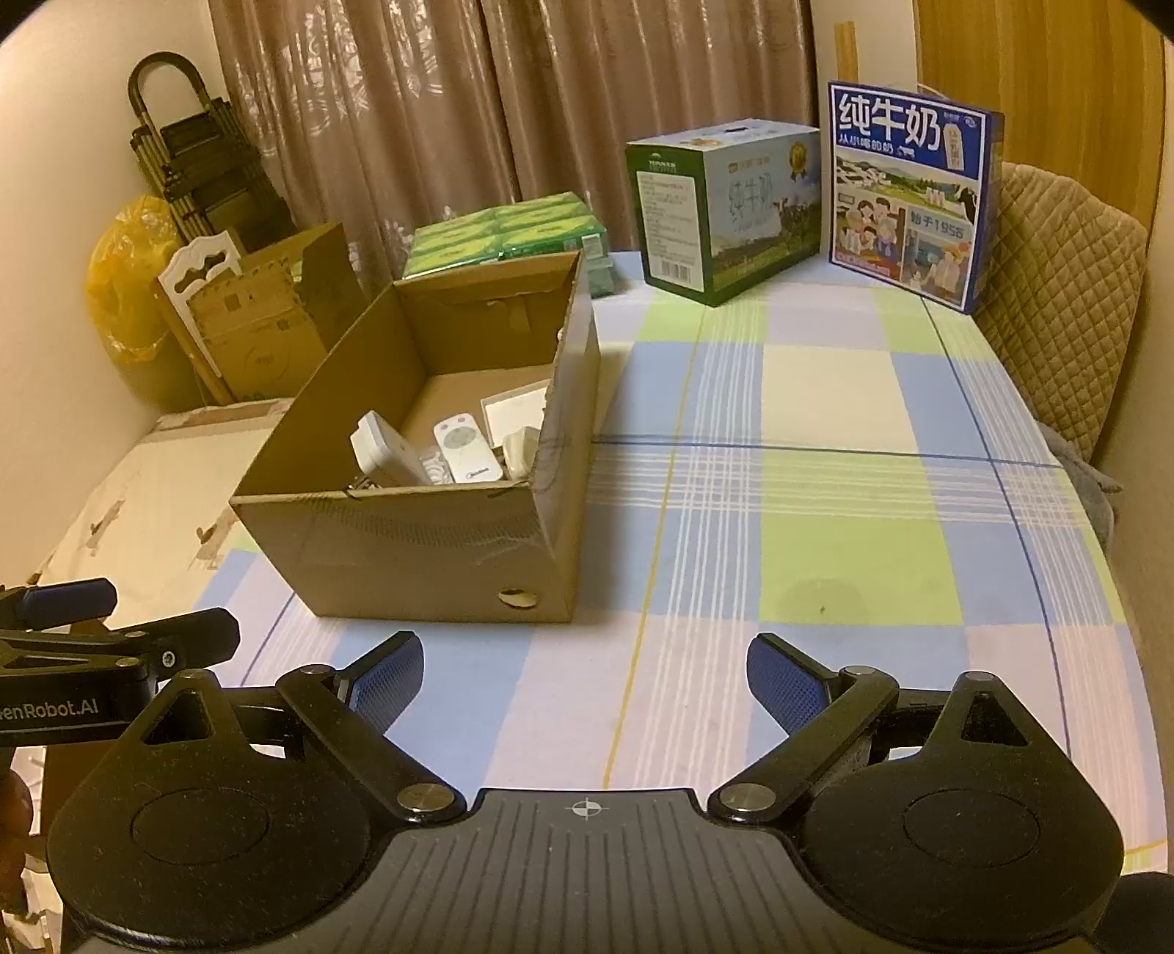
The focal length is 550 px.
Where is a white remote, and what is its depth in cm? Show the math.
Position in the image: (470, 459)
Endpoints: (446, 461), (487, 442)
Size in pixels = √((487 - 446)² + (461 - 442)²) = 45 px
Physical size ≈ 4.1 cm
Distance = focal length · physical size / size in pixels = 550 · 4.1 / 45 = 50.1 cm
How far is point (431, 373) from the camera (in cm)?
61.7
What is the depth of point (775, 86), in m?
1.133
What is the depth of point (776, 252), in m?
0.661
